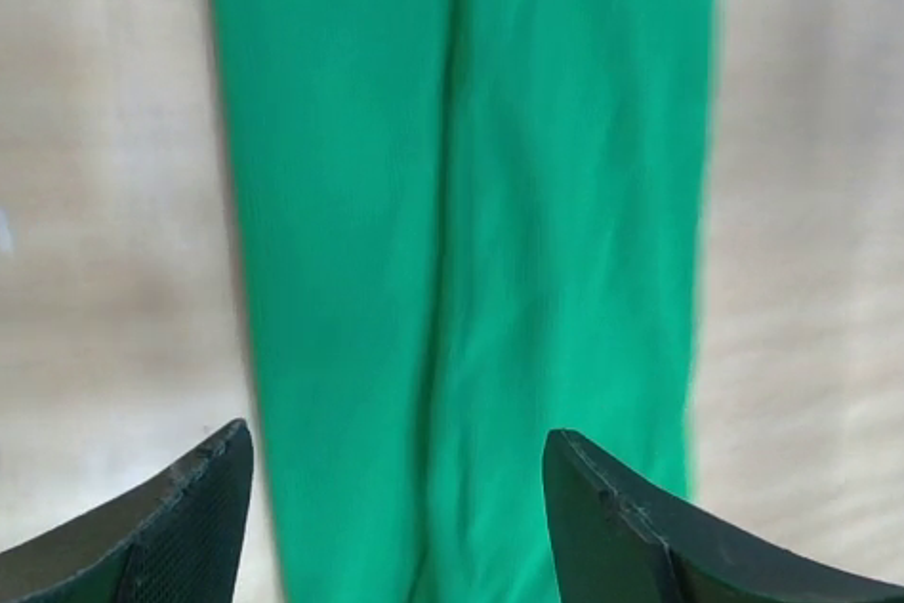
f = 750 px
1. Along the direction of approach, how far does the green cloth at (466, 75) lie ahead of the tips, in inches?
4
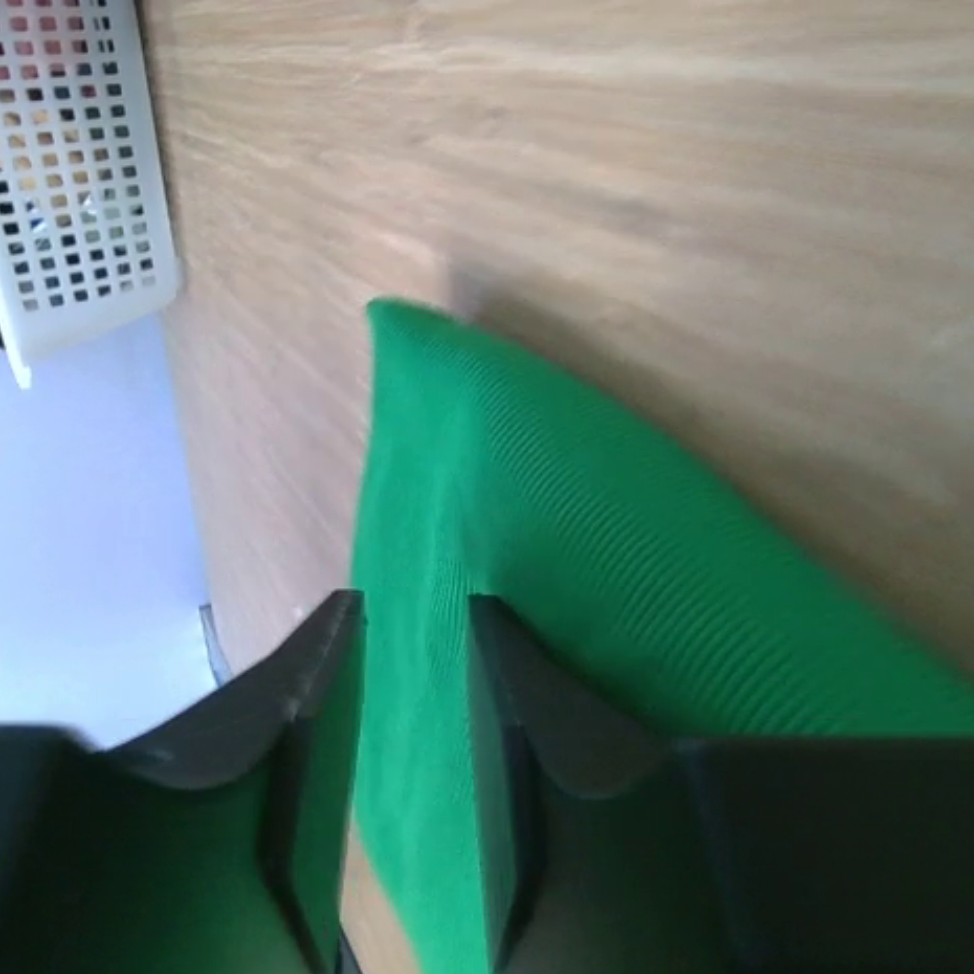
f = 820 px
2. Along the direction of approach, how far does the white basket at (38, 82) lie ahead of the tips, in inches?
14
